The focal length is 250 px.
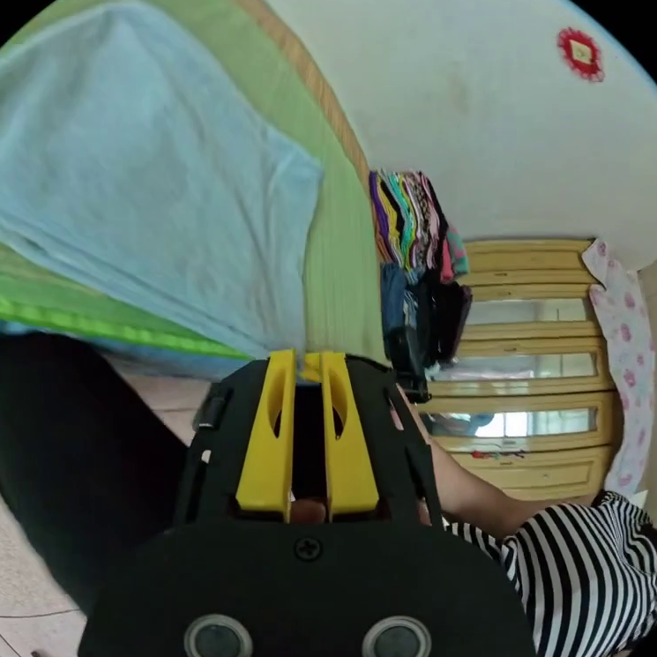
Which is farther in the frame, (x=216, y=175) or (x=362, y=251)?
(x=362, y=251)

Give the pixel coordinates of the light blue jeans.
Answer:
(129, 170)

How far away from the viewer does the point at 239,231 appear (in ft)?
0.890

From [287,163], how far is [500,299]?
1.789 meters

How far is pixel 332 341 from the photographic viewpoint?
47.5 cm

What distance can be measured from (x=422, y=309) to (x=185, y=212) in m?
1.296

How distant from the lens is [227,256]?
252 millimetres

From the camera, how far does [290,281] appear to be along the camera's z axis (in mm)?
362

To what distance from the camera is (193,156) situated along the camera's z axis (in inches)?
8.21

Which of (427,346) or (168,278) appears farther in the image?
(427,346)

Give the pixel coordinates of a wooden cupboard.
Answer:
[534,372]

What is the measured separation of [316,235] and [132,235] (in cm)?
35.7

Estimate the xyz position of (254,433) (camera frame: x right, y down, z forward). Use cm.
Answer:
(-2.5, 3.5, 7.5)

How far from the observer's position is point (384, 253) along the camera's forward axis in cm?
116.5

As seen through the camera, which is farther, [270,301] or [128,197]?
[270,301]

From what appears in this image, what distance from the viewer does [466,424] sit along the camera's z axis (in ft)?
5.101

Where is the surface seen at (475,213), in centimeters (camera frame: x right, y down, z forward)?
(96.9, -77.9, 141.1)

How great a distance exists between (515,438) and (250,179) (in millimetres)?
2045

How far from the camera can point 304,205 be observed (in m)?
0.426
